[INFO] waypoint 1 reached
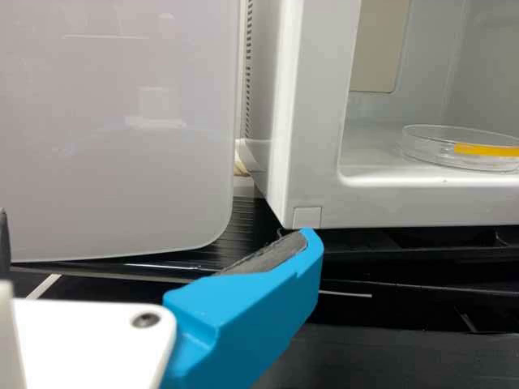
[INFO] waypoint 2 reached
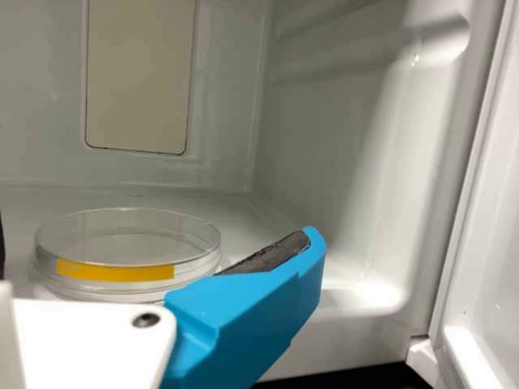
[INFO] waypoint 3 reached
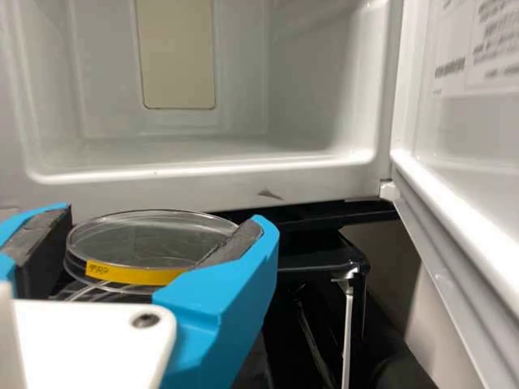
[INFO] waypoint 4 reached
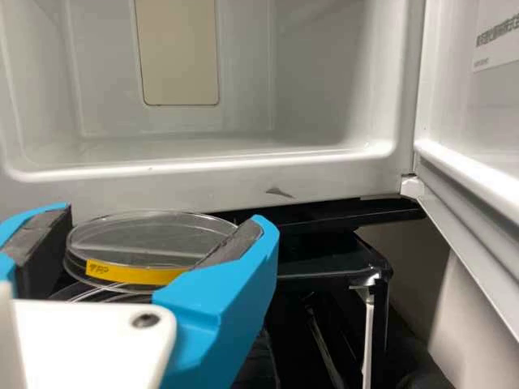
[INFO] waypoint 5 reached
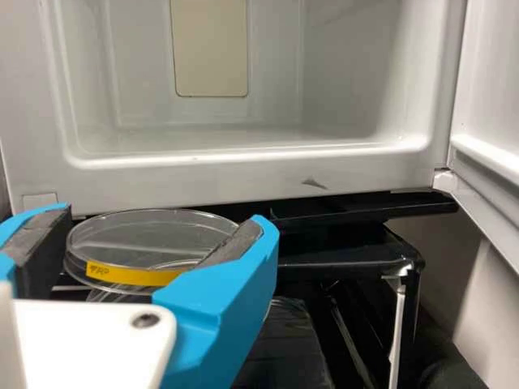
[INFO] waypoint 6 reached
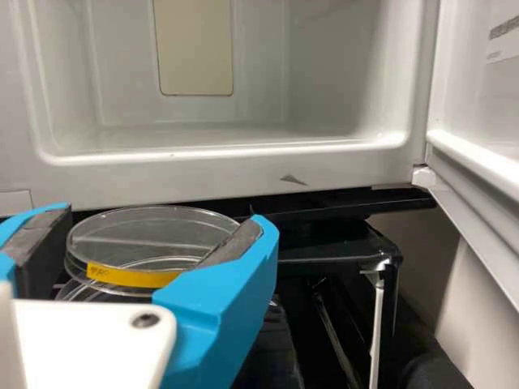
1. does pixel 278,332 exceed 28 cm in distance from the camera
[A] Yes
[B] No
B
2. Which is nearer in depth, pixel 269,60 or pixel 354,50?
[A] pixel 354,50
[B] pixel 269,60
A
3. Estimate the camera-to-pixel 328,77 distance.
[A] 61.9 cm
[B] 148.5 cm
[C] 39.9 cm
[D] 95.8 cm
C
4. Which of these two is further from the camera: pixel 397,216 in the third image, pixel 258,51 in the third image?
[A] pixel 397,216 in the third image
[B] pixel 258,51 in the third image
B
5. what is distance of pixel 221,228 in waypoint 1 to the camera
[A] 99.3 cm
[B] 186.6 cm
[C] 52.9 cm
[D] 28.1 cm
D
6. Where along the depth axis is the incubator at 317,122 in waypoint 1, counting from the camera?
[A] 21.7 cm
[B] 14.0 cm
A
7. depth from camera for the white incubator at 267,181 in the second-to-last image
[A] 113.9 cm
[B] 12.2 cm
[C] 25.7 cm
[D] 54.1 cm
C
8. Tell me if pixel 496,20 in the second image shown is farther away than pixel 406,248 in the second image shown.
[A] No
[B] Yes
A
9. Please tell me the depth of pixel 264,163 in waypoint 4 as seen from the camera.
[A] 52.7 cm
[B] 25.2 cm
B
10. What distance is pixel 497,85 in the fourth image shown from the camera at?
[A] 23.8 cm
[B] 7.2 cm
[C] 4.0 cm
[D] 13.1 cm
D
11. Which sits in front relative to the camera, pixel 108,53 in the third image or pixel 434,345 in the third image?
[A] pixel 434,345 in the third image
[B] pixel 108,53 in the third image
A
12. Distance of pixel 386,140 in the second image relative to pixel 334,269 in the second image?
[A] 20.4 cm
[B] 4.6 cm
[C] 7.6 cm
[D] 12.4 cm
C
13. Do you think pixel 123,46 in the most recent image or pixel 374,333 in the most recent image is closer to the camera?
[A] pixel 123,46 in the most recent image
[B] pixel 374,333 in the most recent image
B
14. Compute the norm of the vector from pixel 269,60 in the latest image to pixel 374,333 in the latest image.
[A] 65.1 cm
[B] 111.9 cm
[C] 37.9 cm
C
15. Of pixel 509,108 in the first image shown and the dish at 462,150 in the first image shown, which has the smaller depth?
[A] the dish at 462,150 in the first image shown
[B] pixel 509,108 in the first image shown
A
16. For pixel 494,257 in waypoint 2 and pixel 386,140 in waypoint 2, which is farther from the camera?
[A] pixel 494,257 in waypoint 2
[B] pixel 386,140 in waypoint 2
B
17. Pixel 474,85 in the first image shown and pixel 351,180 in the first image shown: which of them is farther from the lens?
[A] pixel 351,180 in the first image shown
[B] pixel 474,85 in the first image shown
B
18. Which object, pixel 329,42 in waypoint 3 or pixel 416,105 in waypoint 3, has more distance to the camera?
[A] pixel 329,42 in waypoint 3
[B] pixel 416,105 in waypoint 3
A
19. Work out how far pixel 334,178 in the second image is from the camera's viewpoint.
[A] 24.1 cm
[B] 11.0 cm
A
